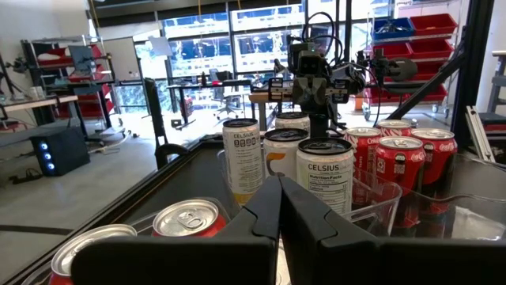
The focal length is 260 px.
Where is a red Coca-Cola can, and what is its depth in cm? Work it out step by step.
Position in the image: (190, 218)
Endpoints: (155, 218), (224, 218)
Apparent span = 224 - 155 = 69 px
Physical span ~ 6.4 cm
Depth = focal length * physical span / apparent span = 260 * 6.4 / 69 = 24.1 cm
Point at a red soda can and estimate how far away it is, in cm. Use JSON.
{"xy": [394, 127], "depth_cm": 43.0}
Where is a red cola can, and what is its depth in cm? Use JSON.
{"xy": [364, 137], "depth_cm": 40.2}
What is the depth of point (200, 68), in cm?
435.3
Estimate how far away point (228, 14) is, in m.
4.078
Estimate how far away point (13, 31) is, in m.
3.478
